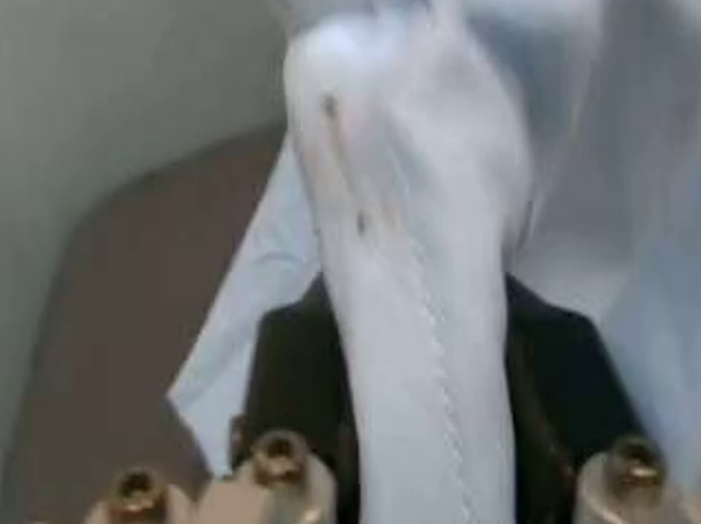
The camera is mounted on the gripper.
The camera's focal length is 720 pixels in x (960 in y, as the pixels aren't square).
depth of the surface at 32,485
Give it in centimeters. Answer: 66.6 centimeters.
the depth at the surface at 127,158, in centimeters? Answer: 79.6 centimeters.
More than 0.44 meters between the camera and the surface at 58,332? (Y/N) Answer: Y.
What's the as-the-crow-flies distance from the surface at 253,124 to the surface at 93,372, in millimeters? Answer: 258 millimeters.
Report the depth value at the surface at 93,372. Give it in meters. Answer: 0.704 meters.
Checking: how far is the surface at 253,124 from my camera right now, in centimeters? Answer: 79.0 centimeters.
